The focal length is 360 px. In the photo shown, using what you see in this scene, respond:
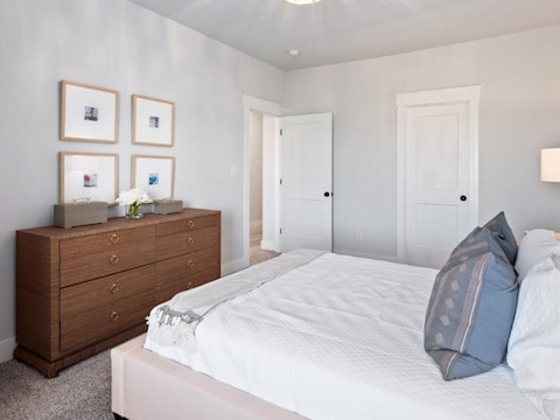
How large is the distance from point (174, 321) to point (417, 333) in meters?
0.97

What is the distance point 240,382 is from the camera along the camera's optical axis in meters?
1.30

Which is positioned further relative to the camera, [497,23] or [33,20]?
[497,23]

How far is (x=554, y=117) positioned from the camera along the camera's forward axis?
3.58 meters

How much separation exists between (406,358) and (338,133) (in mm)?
3904

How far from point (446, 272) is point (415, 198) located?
3.17 metres

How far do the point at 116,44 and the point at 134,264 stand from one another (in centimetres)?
177

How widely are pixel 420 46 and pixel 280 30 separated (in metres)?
1.62

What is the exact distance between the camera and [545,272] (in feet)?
3.63

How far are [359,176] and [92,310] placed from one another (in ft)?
11.2

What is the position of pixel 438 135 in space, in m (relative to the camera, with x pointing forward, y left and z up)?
(4.17, -1.84, 0.86)

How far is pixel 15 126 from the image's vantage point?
2.33m

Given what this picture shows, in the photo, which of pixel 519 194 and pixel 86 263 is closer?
pixel 86 263

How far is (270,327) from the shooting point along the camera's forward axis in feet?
4.61

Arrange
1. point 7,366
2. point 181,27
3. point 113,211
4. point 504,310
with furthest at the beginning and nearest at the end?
1. point 181,27
2. point 113,211
3. point 7,366
4. point 504,310

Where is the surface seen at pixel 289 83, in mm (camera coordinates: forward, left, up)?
(5069, -141, 1784)

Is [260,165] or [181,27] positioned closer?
[181,27]

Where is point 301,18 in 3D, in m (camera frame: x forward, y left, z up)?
(3.32, -0.20, 1.77)

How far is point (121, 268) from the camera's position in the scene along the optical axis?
97.1 inches

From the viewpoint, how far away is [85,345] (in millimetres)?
2272

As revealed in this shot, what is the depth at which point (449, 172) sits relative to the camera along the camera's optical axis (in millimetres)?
4132

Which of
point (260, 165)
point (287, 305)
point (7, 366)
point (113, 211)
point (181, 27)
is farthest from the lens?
point (260, 165)

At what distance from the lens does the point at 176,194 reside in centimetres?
353
